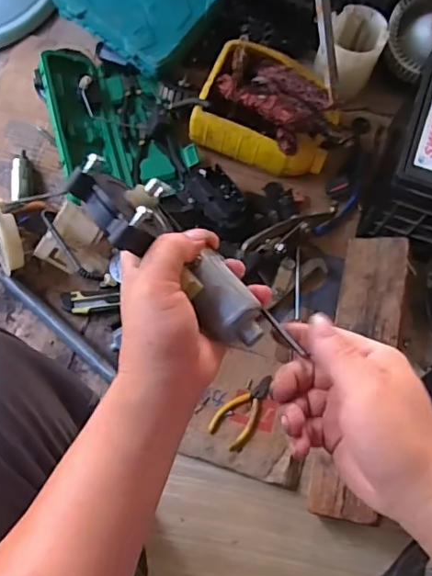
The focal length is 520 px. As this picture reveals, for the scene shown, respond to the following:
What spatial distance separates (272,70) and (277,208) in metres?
0.216

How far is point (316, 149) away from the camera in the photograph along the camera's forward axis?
2.736 ft

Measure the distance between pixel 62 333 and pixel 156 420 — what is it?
0.497 meters

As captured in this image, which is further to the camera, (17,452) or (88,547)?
(17,452)

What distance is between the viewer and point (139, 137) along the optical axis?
0.874 m

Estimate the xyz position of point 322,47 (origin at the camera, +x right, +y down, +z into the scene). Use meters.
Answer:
(0.143, -0.326, 0.709)

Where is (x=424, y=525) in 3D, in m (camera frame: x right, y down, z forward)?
(0.115, 0.132, 0.301)

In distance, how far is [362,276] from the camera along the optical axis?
789 millimetres

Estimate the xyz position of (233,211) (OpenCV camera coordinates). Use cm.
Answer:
(2.5, -11.5, 78.4)

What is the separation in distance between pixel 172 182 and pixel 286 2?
14.79 inches

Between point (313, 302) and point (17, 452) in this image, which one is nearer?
point (17, 452)

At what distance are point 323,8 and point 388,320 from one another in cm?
42.8

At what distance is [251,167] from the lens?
2.907 feet

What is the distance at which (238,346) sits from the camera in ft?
2.613

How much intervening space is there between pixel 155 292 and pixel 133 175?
0.575 metres

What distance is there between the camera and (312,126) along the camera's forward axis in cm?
76.7

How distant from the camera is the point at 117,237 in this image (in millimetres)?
320

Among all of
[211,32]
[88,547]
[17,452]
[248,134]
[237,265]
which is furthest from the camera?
[211,32]

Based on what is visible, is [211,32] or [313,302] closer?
[313,302]

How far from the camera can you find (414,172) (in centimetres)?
68.9

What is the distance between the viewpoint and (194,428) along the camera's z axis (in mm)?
759

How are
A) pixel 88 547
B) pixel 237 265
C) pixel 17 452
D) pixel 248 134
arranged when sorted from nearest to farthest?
pixel 88 547
pixel 17 452
pixel 237 265
pixel 248 134

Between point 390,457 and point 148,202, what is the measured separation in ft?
0.711
